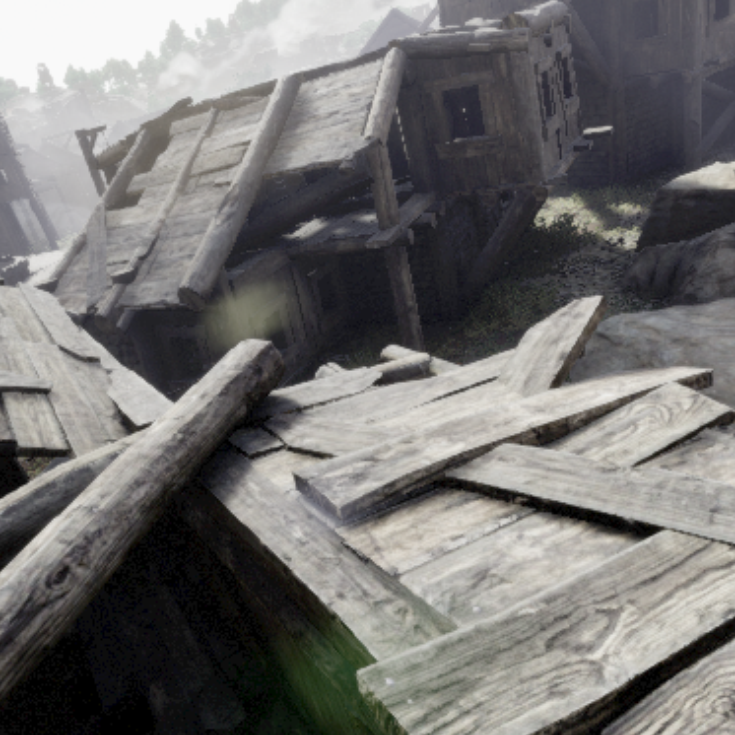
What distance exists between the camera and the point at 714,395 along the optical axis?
30.1 feet

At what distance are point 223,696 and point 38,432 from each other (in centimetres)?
319

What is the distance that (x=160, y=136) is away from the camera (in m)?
16.3

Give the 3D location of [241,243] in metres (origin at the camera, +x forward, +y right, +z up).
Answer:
(13.57, -2.80, 2.67)

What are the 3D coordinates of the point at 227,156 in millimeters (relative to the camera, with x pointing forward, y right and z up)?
(13367, -3045, 4471)

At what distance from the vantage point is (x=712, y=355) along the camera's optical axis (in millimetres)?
9694

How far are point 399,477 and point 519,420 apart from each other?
1.08 metres

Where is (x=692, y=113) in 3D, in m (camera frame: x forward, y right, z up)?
(20.25, 9.19, 7.30)

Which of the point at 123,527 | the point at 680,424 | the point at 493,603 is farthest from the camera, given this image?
the point at 680,424

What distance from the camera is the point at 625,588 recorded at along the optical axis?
105 inches

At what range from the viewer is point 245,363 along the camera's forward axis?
4.62 metres

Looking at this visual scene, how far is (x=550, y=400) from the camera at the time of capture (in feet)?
15.0

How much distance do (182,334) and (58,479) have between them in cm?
832

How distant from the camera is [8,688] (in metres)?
2.51

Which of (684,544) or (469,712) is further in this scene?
(684,544)

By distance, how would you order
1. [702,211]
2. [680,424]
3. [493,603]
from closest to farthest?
[493,603] → [680,424] → [702,211]

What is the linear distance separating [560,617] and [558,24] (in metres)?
15.6

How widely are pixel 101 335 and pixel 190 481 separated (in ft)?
34.6

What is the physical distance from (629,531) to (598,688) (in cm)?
117

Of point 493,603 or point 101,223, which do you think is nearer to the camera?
point 493,603

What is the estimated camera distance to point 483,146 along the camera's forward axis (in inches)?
523

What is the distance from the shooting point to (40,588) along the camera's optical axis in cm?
277

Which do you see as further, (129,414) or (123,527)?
(129,414)
